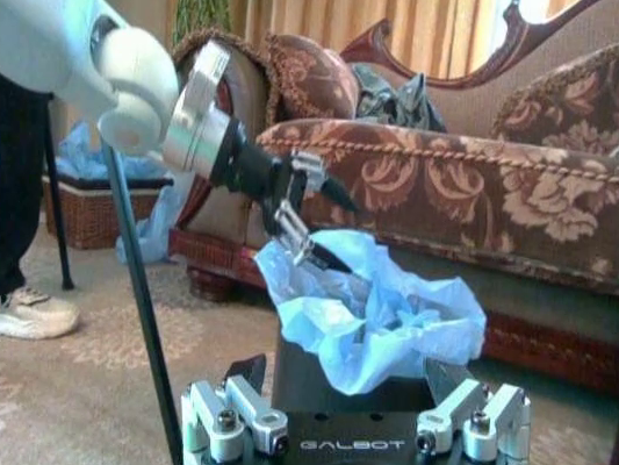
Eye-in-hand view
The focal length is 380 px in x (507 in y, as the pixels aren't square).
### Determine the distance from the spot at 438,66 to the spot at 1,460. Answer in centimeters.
243.5 cm.

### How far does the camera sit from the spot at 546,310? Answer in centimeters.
87.3 cm.

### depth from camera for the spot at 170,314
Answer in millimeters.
1108 mm.

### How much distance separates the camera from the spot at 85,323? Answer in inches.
39.7 in.

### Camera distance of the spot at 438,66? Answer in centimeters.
237.2 cm.

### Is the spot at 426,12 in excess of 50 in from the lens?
Yep.

